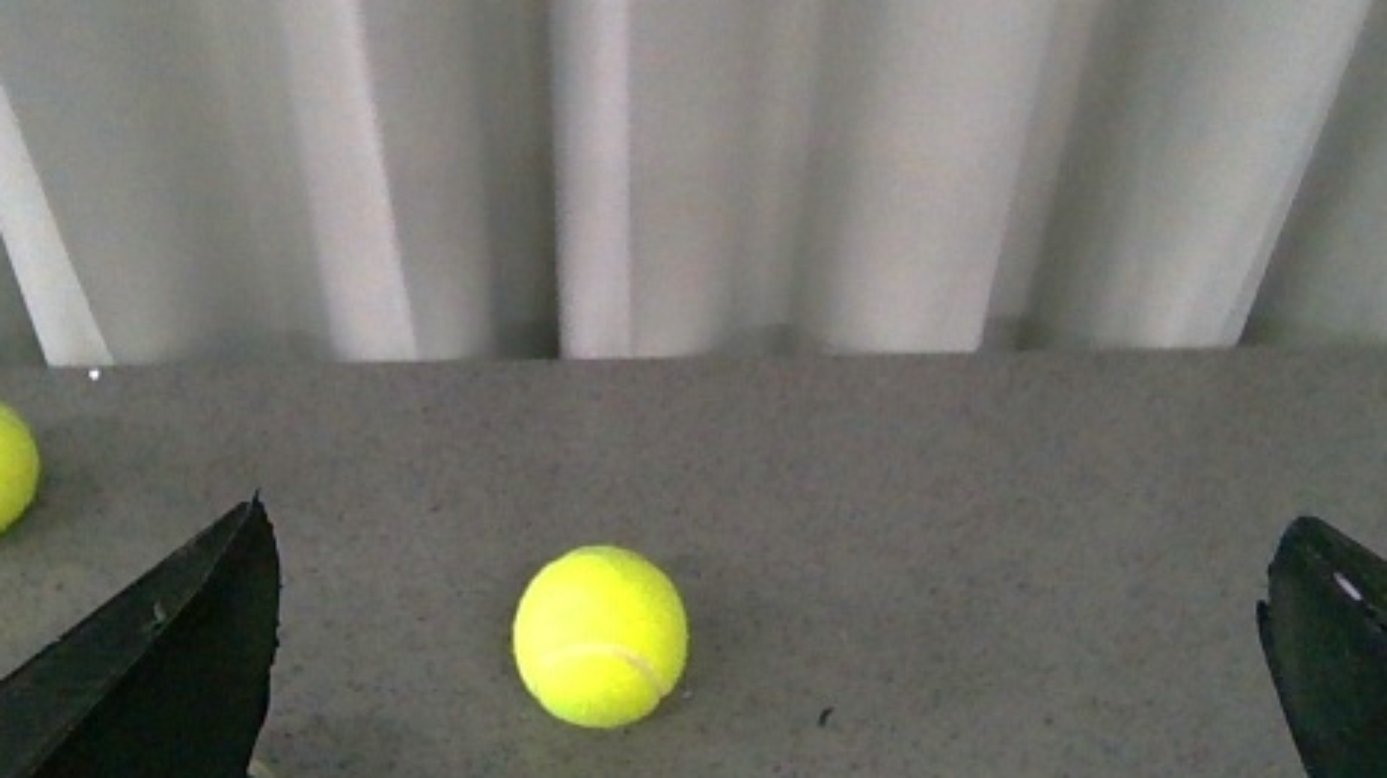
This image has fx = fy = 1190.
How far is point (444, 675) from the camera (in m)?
0.48
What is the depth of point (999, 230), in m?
0.61
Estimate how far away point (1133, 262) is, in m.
0.66
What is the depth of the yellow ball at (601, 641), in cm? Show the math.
Physical span ~ 6.4 cm
Edge pixels: (601, 547), (601, 726)
Span in pixels = 726 - 547 = 179 px
Depth = focal length * physical span / span in pixels = 1190 * 6.4 / 179 = 42.5 cm
